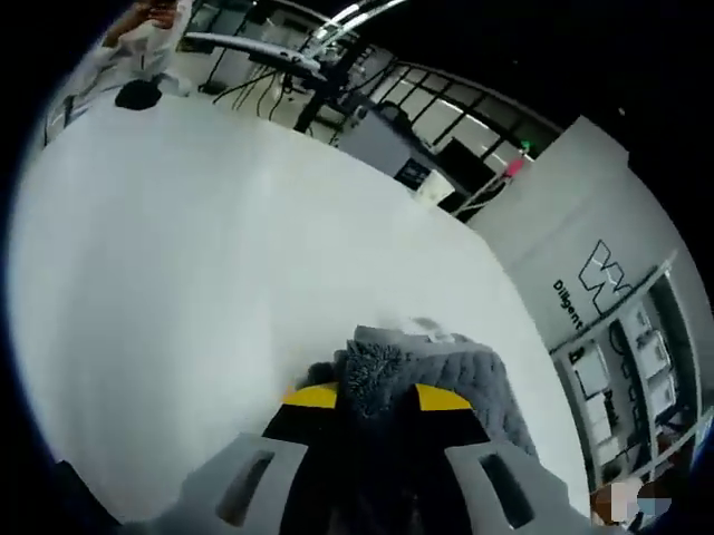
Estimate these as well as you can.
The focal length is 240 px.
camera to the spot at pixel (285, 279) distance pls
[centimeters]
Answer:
About 16.7 centimeters
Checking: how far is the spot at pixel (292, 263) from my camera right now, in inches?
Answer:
About 7.1 inches
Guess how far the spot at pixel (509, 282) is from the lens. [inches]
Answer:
About 28.5 inches
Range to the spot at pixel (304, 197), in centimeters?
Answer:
About 24.7 centimeters
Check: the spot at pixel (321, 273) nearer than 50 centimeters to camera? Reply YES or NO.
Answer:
YES
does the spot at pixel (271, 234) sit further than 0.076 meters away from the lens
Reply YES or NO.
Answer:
YES
